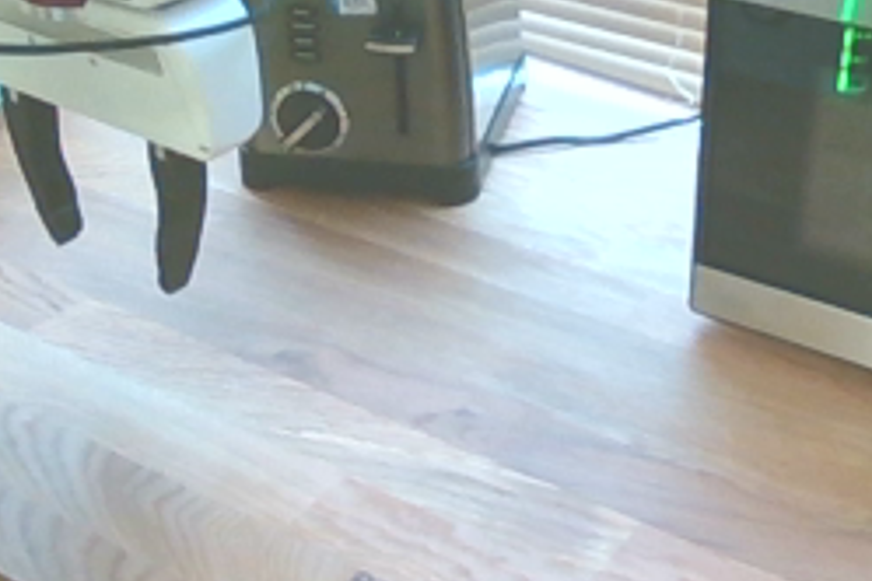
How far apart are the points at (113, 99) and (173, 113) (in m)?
0.04
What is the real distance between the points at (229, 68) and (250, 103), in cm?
2.3
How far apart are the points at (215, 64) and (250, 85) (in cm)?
2.5
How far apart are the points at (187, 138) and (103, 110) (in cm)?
5.8
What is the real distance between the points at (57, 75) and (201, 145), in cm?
9.8
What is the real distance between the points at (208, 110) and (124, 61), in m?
0.06
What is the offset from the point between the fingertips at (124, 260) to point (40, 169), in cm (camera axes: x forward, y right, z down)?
-1.3, -4.1, -4.9
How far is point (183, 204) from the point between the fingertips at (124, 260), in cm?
7.9
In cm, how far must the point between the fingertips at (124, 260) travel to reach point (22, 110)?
9.6
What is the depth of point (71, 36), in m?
0.68
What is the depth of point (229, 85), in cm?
64.9
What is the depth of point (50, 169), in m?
0.75
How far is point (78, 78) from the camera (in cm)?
68.7
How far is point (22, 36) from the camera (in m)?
0.70
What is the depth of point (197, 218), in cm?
72.4
